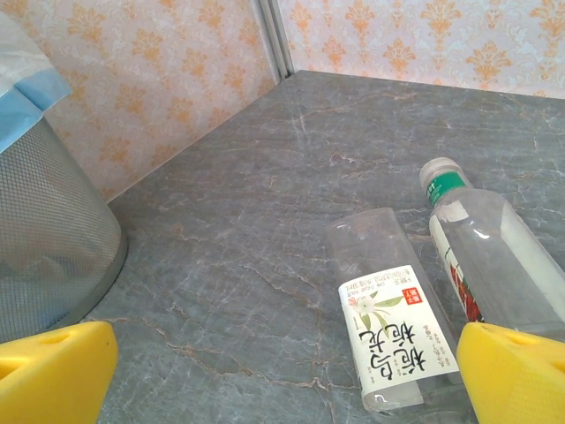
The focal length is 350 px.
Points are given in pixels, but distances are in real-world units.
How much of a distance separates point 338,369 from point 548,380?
226mm

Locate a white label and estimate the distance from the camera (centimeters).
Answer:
(394, 331), 22.8 centimeters

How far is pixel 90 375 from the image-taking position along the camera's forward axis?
0.272 feet

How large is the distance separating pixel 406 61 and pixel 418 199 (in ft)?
1.006

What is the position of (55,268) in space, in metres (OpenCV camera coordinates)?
(-0.240, 0.062, 0.355)

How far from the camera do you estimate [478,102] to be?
18.73 inches

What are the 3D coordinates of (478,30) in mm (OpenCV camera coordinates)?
(261, -242, 463)

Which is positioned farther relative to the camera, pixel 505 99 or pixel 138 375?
pixel 505 99

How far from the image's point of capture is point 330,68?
2.283 feet

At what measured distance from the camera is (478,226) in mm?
259

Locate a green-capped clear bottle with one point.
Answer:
(495, 256)

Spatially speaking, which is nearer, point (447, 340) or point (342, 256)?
point (447, 340)

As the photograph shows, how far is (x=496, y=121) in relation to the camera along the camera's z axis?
0.436 m

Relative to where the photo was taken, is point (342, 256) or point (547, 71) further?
point (547, 71)

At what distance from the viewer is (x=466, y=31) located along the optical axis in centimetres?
47.5

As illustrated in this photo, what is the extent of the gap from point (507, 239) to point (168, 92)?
0.598 m

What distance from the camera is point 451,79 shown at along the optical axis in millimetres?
531

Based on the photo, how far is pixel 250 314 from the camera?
32.8 cm

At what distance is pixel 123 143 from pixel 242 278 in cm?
40.5
